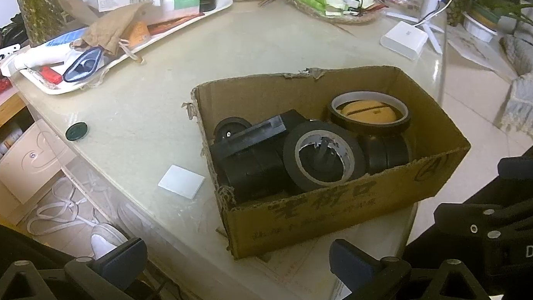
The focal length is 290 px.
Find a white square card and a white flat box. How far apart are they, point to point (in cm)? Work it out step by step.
White square card: at (181, 181), depth ≈ 27.6 cm
White flat box: at (404, 40), depth ≈ 45.4 cm
Gap across the image ≈ 47.2 cm
Depth gap = 45.4 - 27.6 = 17.8 cm
Distance = √(gap across the image² + depth gap²) = √(47.2² + 17.8²) = 50.4 cm
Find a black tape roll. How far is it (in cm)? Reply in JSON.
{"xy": [324, 157], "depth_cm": 23.7}
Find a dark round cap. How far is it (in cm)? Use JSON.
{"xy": [76, 131], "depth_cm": 31.3}
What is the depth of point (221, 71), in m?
0.39
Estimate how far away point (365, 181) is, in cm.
18.2
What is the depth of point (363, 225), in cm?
24.5
